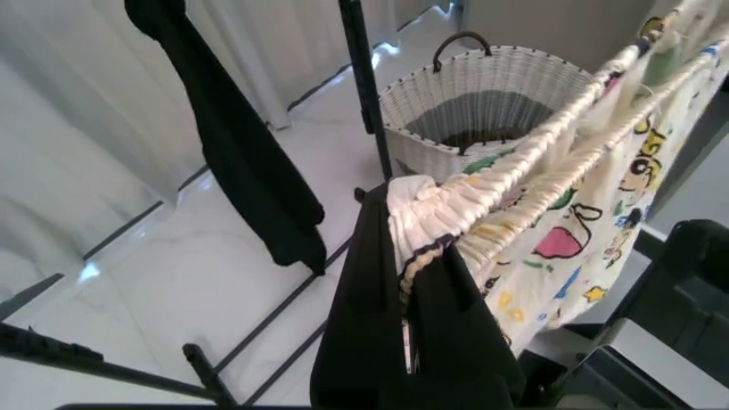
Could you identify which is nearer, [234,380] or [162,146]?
[234,380]

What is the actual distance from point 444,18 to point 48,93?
64.04 inches

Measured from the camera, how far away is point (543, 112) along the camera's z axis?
0.995 m

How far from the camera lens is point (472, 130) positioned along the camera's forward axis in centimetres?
115.8

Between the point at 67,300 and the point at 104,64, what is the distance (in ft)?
2.658

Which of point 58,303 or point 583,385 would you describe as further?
point 58,303

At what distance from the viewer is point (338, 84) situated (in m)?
1.669

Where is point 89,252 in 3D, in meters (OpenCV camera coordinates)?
(-0.990, 0.168, 1.340)

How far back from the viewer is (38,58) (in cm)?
96.9

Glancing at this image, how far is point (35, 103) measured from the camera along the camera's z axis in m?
1.010

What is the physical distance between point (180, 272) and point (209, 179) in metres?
0.400

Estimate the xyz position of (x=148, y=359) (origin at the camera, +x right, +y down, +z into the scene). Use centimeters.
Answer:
(-63.9, 46.1, 110.6)

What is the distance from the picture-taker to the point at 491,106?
107.0 centimetres

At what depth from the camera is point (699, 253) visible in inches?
20.90

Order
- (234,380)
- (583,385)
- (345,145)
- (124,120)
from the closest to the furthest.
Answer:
(583,385) → (234,380) → (124,120) → (345,145)

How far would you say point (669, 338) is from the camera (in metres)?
0.485

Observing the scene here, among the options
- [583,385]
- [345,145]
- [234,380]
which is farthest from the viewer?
[345,145]

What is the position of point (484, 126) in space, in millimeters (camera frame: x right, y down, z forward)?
(378, -243, 1141)

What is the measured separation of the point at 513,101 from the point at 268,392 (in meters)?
1.040

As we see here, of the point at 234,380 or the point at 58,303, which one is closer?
the point at 234,380

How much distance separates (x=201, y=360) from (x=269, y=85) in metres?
0.970

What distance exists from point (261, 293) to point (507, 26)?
1394 mm

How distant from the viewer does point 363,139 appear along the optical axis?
1461mm
